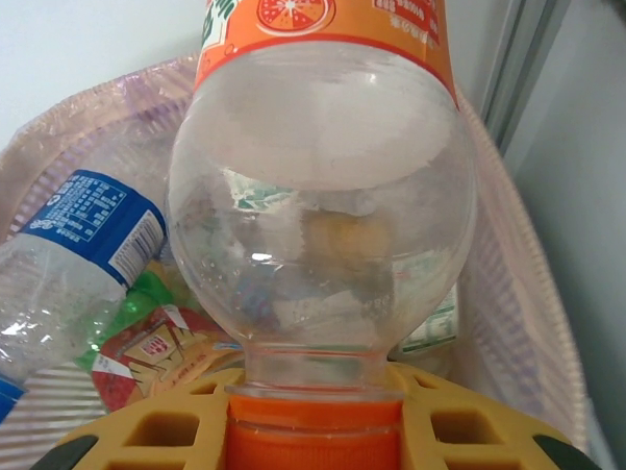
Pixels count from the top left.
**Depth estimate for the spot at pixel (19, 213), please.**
Around 0.223 meters.

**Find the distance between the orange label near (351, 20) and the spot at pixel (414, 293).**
Around 0.060 meters.

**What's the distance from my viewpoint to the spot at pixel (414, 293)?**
Around 0.084 meters.

